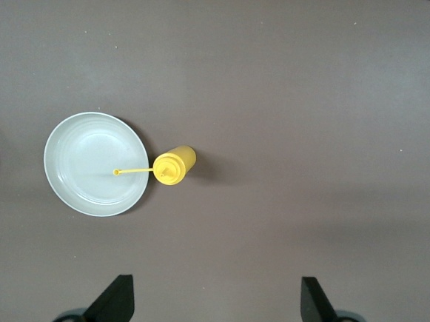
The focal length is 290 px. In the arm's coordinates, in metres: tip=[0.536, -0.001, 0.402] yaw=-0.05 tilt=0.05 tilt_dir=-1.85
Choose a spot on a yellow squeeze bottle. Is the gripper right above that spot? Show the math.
Yellow squeeze bottle: pixel (172, 166)
Spot straight below the gripper: (233, 175)
Gap right in the picture ≈ -0.081 m
Gap up in the picture ≈ 0.037 m
Picture right, in the arm's axes = (cos(yaw), sin(yaw)) = (cos(-0.05), sin(-0.05)) = (0.999, -0.050)
Picture up, in the arm's axes = (-sin(yaw), cos(yaw)) = (0.050, 0.999)
Move = gap right × picture right + gap up × picture up = -0.081 × (0.999, -0.050) + 0.037 × (0.050, 0.999) = (-0.079, 0.041) m
Target = tip + move = (0.536, -0.001) + (-0.079, 0.041) = (0.457, 0.040) m
Distance to move = √((-0.079)² + 0.041²) = 0.089 m
Lined up (within 0.02 m)? 0.089 ≥ 0.02, so no
